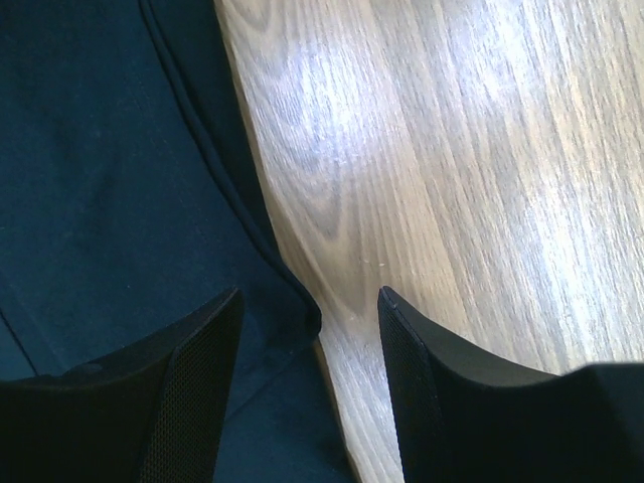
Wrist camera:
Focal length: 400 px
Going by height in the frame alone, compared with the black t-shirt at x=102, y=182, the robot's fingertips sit lower.
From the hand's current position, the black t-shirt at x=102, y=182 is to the left.
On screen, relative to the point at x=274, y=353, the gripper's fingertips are higher.
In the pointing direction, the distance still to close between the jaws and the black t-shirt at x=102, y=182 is 6.0 centimeters.
